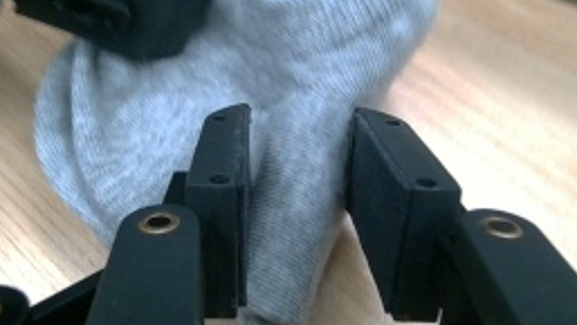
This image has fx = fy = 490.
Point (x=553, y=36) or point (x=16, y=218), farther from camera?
point (x=553, y=36)
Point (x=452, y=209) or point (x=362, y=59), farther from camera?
point (x=362, y=59)
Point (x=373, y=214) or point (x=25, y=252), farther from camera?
point (x=25, y=252)
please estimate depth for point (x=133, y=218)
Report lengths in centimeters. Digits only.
6.7
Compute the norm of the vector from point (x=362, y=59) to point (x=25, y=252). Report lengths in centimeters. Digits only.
8.9
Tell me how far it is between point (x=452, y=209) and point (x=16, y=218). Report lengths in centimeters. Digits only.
10.2
